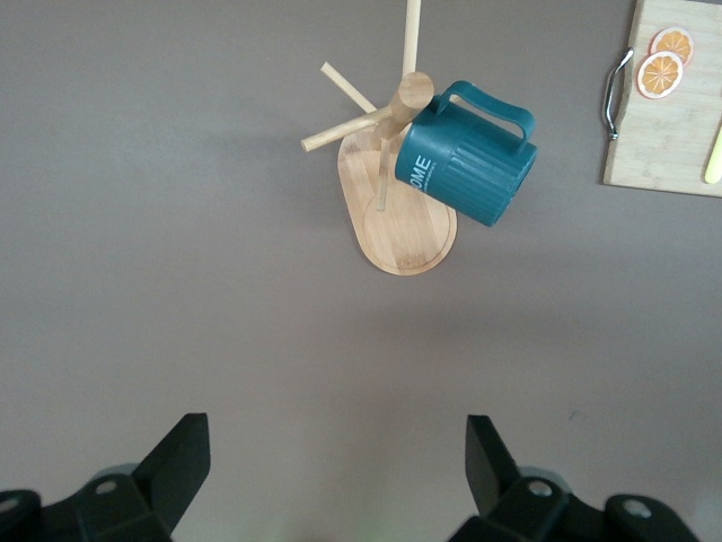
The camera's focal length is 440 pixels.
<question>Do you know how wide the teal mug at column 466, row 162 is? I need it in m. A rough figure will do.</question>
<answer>0.10 metres</answer>
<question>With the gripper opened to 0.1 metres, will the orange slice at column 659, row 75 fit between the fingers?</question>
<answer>Yes</answer>
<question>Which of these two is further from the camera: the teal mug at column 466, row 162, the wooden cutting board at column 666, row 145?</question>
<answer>The wooden cutting board</answer>
